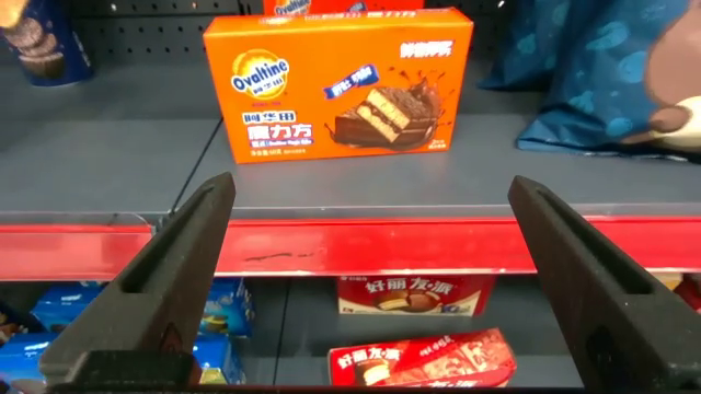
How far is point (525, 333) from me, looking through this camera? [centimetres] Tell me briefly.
Around 67.5 centimeters.
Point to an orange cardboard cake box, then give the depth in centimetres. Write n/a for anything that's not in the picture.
(341, 81), 28.6 centimeters
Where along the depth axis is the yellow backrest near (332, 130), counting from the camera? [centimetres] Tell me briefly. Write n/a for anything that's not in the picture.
n/a
